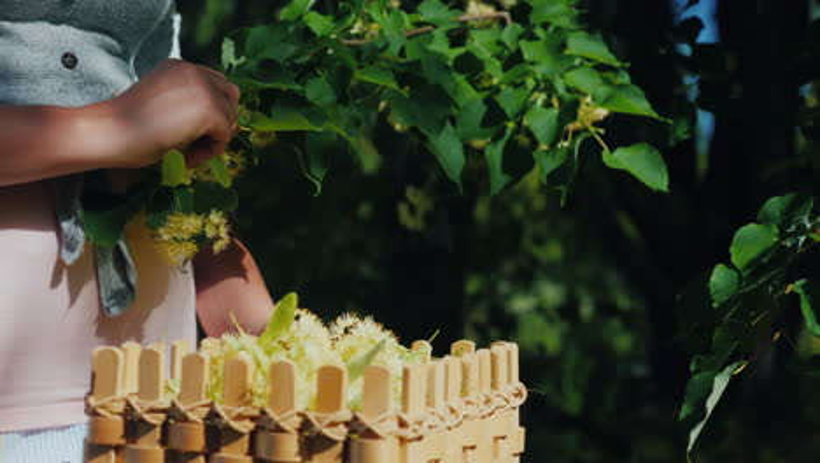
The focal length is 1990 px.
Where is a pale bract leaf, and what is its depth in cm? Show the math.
Position in the image: (712, 400)
Endpoints: (687, 453), (738, 362)
Apparent span = √((738 - 687)² + (453 - 362)²) = 104 px
Physical span ≈ 7.7 cm
Distance = focal length · physical span / apparent span = 1990 · 7.7 / 104 = 147.3 cm
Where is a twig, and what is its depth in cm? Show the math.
Position in the image: (430, 28)
Endpoints: (342, 42), (508, 13)
Apparent span = √((508 - 342)² + (42 - 13)²) = 169 px
Physical span ≈ 15.5 cm
Distance = focal length · physical span / apparent span = 1990 · 15.5 / 169 = 182.5 cm
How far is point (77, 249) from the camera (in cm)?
139.4
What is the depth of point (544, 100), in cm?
168.0
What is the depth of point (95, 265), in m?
1.419
